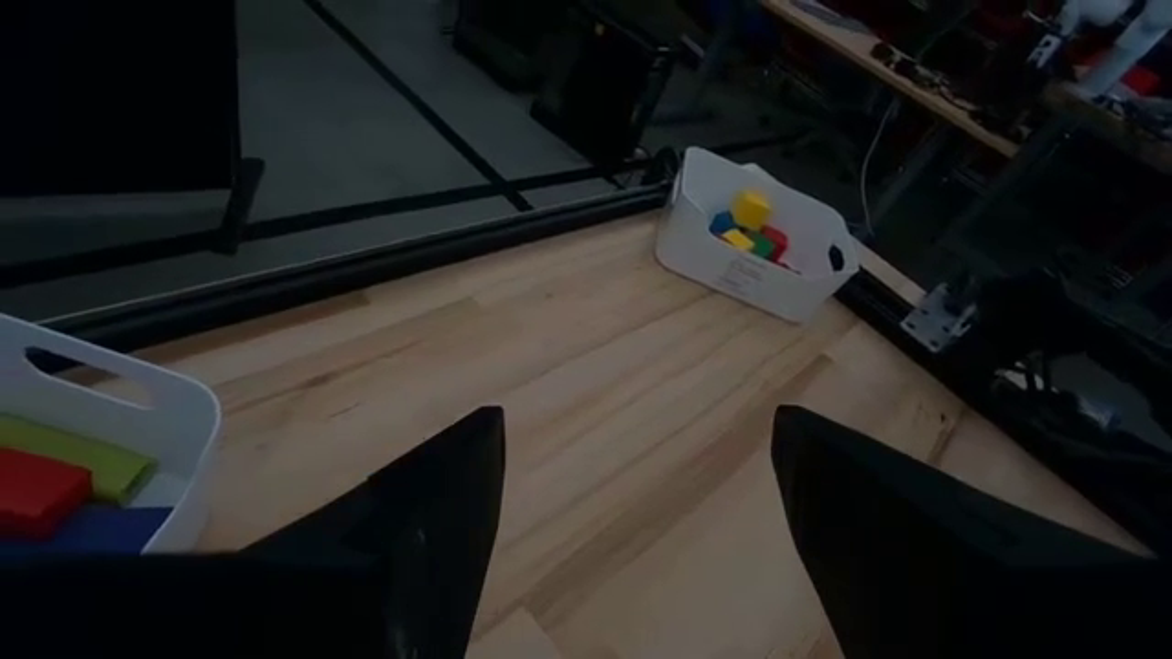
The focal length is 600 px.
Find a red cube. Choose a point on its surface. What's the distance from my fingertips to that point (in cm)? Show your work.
Where the fingertips would meet: at (644, 438), depth: about 11.0 cm
Red cube: at (46, 486), depth: about 25.9 cm
Forward = object depth - fingertip depth = 25.9 - 11.0 = 14.9 cm
Right of the fingertips: about -25.0 cm
Down from the fingertips: about 4.8 cm
Distance = sqrt(forward^2 + right^2 + down^2) = sqrt(14.9^2 + (-25.0)^2 + 4.8^2) = 29.5 cm
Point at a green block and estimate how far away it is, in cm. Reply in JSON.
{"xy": [119, 467], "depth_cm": 28.2}
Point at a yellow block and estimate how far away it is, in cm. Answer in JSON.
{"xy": [751, 204], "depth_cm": 66.0}
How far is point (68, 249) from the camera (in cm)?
133.9
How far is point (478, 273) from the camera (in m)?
0.500
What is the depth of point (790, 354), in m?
0.581
